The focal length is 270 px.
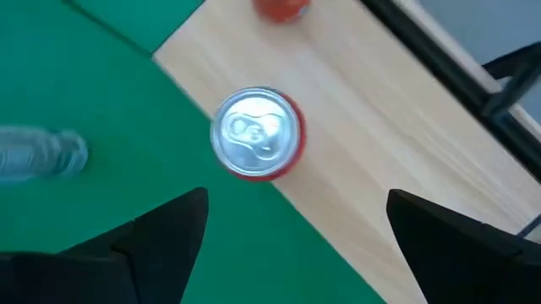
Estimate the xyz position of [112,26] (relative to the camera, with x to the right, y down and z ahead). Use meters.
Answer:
(-0.209, -0.164, 0.348)

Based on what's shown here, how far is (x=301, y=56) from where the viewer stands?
0.286 m

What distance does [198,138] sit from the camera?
0.341 m

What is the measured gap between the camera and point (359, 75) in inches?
11.10

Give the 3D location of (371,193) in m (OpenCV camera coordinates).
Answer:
(0.100, 0.041, 0.283)

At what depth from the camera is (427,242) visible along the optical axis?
8.3 centimetres

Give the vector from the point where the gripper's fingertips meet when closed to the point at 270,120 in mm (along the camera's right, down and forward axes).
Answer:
(-13, -35, 23)

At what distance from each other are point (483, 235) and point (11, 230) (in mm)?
503

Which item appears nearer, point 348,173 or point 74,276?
point 74,276

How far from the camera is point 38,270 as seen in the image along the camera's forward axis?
0.038 meters

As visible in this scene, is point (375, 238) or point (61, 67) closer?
point (375, 238)

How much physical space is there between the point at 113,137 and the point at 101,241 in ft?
1.092

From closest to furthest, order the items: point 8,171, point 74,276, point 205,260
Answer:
point 74,276 → point 8,171 → point 205,260

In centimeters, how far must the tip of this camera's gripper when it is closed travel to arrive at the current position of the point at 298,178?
18.0

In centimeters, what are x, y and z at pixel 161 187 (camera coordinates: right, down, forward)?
(-14.3, 4.3, 34.4)

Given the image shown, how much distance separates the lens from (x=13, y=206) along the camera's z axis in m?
0.359

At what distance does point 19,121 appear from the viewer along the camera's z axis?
358 millimetres

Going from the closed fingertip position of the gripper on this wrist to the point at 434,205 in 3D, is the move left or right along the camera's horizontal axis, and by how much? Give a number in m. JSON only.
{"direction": "right", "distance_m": 0.041}

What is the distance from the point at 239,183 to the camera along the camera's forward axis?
337mm

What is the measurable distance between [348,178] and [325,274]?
0.422ft

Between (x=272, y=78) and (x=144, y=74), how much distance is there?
0.569ft

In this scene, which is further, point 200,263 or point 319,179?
point 200,263

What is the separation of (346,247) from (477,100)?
217 millimetres

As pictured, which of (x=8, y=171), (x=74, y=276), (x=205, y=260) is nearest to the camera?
(x=74, y=276)

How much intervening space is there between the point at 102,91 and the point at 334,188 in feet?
1.028

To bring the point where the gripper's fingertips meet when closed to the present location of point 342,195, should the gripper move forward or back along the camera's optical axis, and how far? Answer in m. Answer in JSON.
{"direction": "forward", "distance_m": 0.177}

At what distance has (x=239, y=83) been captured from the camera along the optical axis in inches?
11.47
